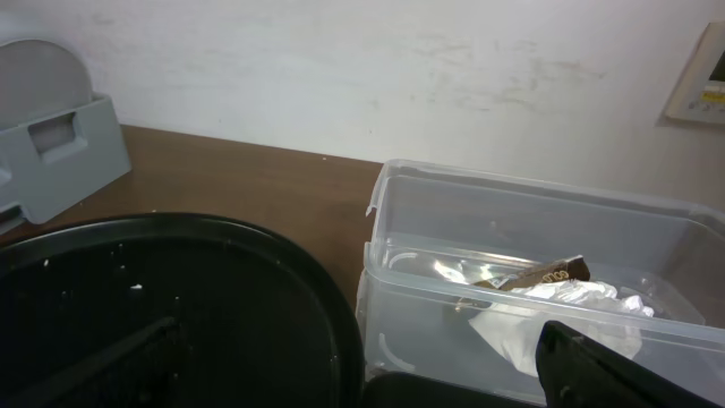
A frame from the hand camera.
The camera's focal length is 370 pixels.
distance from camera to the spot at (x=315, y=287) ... 34.2 cm
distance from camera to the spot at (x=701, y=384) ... 23.6 cm
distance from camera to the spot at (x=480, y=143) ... 59.9 cm
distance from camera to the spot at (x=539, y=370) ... 9.4 cm
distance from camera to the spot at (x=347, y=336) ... 29.3 cm
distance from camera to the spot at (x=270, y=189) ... 51.9 cm
